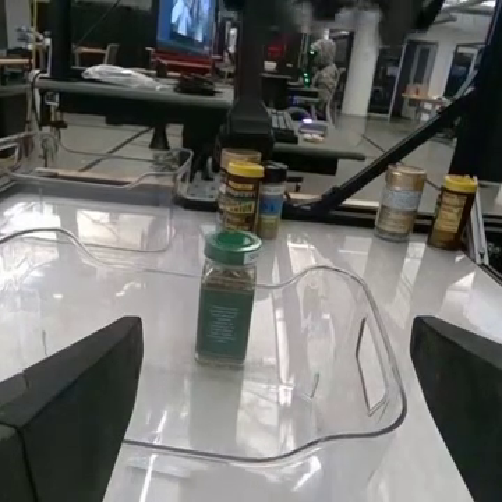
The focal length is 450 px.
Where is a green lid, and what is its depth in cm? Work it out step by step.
Position in the image: (232, 246)
Opposite edges: (205, 247), (260, 247)
Apparent size = 260 - 205 = 55 px
Real size ≈ 4.2 cm
Distance = focal length × real size / apparent size = 450 × 4.2 / 55 = 34.4 cm
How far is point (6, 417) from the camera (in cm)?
6.1
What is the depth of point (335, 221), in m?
0.760
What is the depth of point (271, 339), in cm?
41.9
